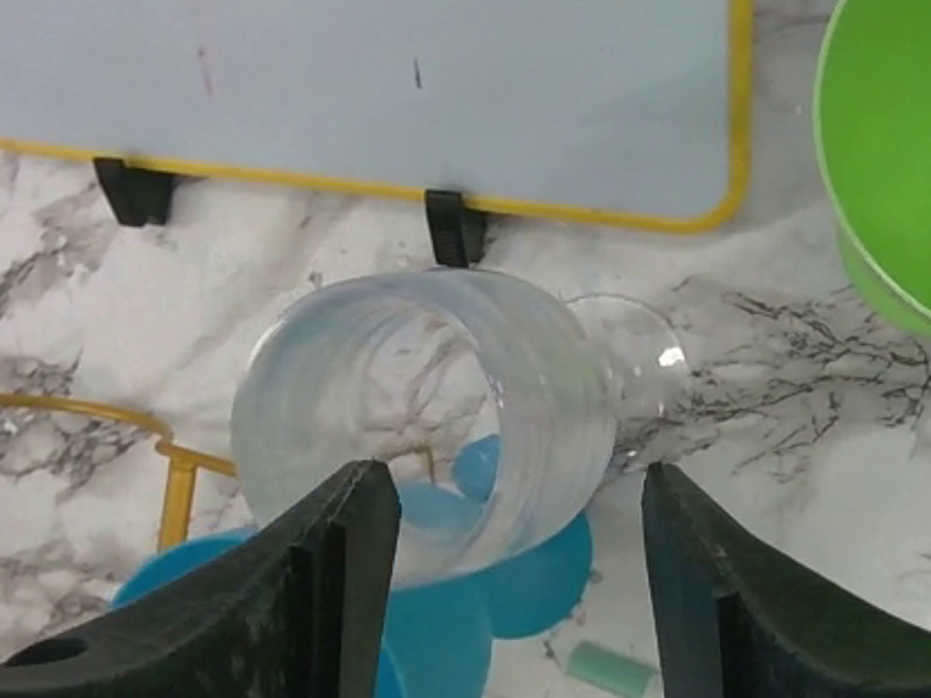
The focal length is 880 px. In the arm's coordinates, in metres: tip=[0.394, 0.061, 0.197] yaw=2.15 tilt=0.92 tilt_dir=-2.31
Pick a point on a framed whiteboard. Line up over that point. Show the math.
Framed whiteboard: at (499, 16)
Spot straight below the gripper: (563, 471)
Offset right in the image ≈ -0.038 m
Offset up in the image ≈ 0.121 m
Image right, in the arm's axes = (cos(yaw), sin(yaw)) = (cos(2.15), sin(2.15)) = (-0.547, 0.837)
Image up, in the arm's axes = (-sin(yaw), cos(yaw)) = (-0.837, -0.547)
Move = offset right · image right + offset up · image up = -0.038 · (-0.547, 0.837) + 0.121 · (-0.837, -0.547) = (-0.080, -0.098) m
Target = tip + move = (0.394, 0.061) + (-0.080, -0.098) = (0.314, -0.037) m
Distance to move = √((-0.080)² + (-0.098)²) = 0.127 m
Lined up before the move (within 0.02 m)? 0.127 ≥ 0.02, so no
